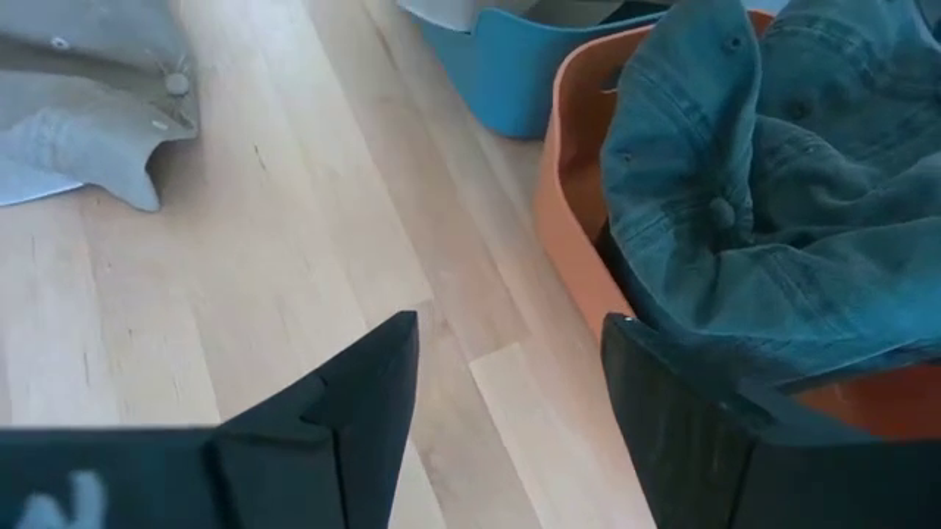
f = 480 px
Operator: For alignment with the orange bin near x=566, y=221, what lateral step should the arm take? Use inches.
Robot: 1.7 in right
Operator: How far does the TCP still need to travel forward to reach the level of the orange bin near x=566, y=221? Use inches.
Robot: 6.6 in
